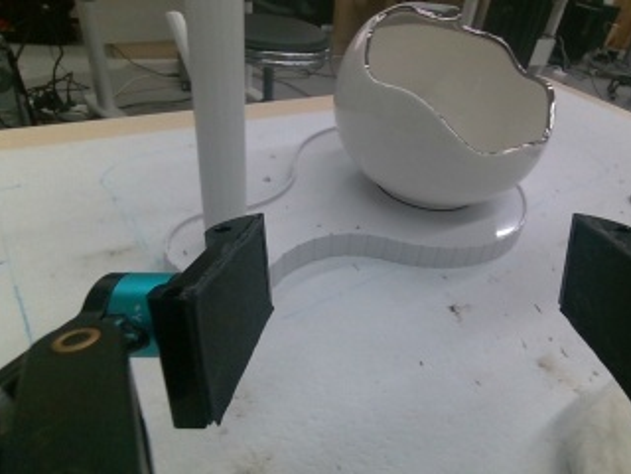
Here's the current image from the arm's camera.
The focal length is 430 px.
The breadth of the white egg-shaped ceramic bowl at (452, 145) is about 12.6 cm.
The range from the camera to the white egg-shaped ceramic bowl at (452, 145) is 22.0 cm.
